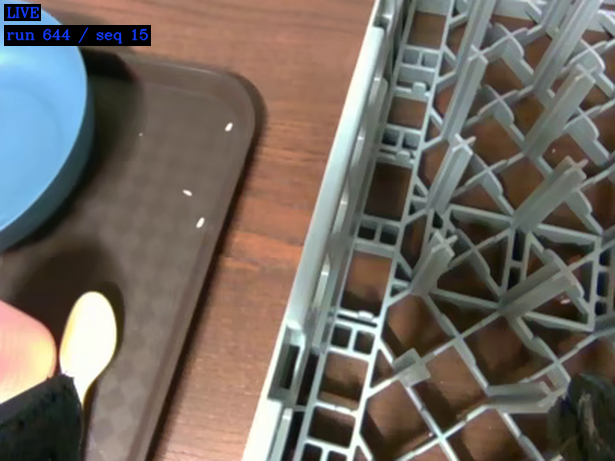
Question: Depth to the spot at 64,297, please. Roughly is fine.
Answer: 32 cm.

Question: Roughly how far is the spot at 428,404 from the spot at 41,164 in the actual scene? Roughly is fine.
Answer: I'd say 31 cm.

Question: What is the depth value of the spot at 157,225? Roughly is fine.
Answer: The spot at 157,225 sits about 33 cm away.

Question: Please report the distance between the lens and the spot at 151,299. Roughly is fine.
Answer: Approximately 31 cm.

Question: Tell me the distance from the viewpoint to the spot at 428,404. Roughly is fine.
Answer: Maybe 28 cm.

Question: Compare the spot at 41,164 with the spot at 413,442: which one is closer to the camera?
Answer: I'd say the spot at 413,442.

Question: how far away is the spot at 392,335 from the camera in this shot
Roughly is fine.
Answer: Depth: 29 cm.

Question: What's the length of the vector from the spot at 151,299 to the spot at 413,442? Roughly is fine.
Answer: Roughly 18 cm in a straight line.

